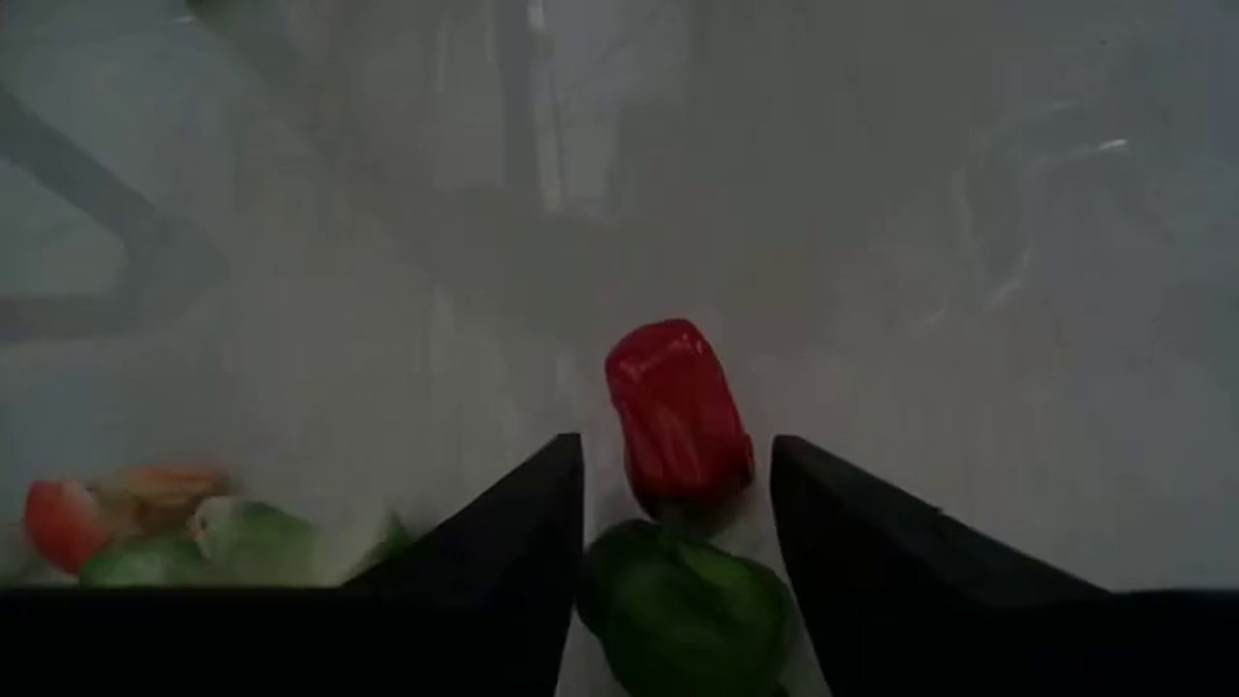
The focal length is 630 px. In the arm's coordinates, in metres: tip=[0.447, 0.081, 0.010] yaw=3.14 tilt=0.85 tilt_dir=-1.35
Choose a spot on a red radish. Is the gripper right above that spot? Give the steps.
Red radish: pixel (66, 531)
Where the gripper would land: (684, 459)
Gap right in the image: about -0.111 m
Gap up in the image: about -0.011 m
Image right, in the arm's axes = (cos(yaw), sin(yaw)) = (cos(3.14), sin(3.14)) = (-1.000, 0.002)
Image up, in the arm's axes = (-sin(yaw), cos(yaw)) = (-0.002, -1.000)
Move = gap right * image right + gap up * image up = -0.111 * (-1.000, 0.002) + (-0.011) * (-0.002, -1.000) = (0.111, 0.011) m
Goal = tip + move = (0.447, 0.081) + (0.111, 0.011) = (0.558, 0.092) m
Distance to move = sqrt(0.111^2 + 0.011^2) = 0.112 m
Lined up (within 0.02 m)? 0.112 >= 0.02, so no
